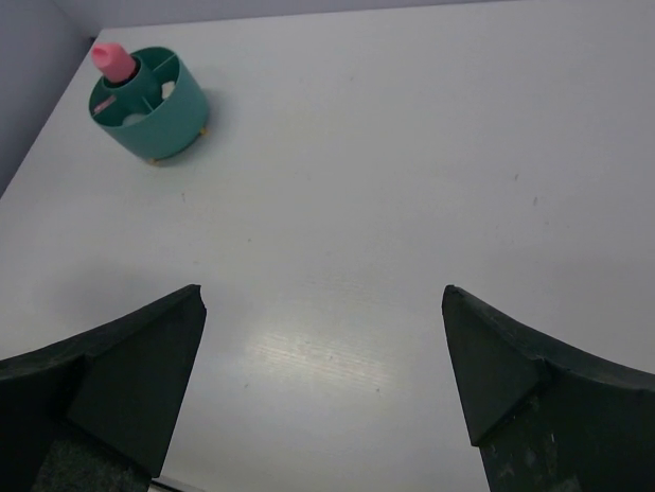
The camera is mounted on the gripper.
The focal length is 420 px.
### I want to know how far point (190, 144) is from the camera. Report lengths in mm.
637 millimetres

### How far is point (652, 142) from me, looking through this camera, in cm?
44.2 centimetres

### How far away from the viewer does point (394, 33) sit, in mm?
617 millimetres

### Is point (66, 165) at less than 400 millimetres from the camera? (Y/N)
N

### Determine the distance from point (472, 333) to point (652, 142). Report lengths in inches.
18.7 inches

